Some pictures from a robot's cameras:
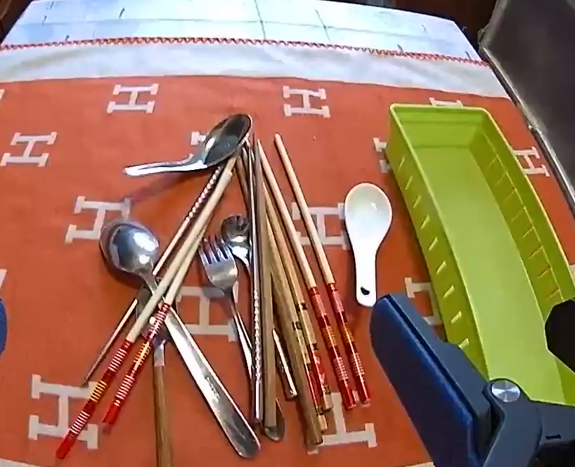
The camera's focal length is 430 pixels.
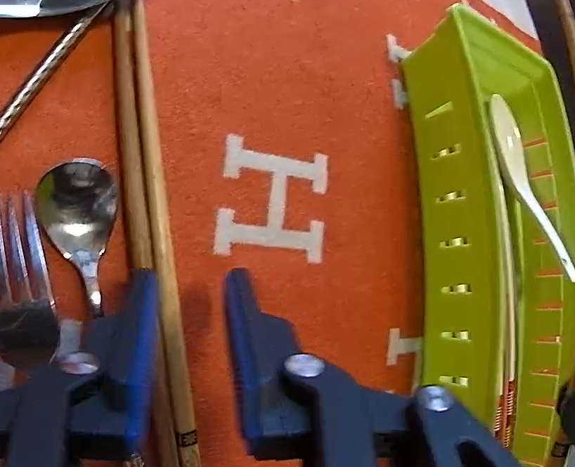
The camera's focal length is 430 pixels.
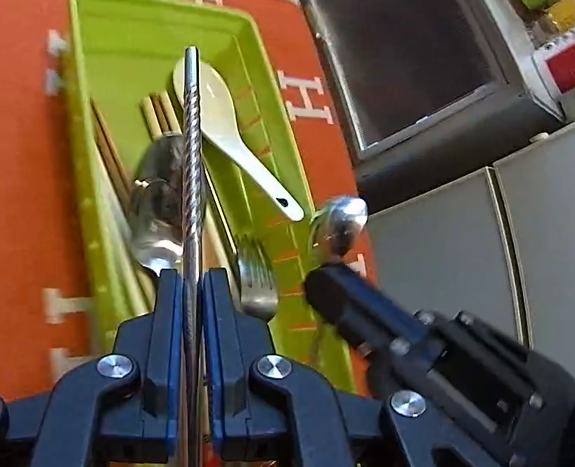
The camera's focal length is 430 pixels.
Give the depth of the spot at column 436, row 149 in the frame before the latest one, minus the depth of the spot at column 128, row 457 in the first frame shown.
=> -3.2 centimetres
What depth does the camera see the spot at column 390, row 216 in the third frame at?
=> approx. 72.1 centimetres
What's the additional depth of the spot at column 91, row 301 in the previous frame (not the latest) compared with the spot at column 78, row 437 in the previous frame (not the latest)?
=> approx. 6.1 centimetres
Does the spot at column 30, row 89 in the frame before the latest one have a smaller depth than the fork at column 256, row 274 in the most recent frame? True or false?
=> true
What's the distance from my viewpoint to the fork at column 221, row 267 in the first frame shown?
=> approx. 29.1 centimetres
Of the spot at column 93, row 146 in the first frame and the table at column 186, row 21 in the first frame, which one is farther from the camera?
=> the table at column 186, row 21 in the first frame
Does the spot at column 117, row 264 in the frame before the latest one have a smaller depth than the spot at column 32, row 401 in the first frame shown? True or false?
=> true
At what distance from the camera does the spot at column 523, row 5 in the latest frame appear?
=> approx. 67.1 centimetres
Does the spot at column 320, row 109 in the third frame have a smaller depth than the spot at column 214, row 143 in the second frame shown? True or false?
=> false
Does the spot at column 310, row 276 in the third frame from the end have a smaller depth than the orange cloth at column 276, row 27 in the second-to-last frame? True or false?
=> false
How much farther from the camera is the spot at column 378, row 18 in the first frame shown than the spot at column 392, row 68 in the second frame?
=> 35.7 centimetres
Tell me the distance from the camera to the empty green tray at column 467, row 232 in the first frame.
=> approx. 36.2 centimetres
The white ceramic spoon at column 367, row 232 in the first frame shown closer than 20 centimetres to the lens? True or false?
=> false
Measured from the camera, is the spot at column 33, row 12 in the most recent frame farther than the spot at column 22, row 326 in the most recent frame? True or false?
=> true
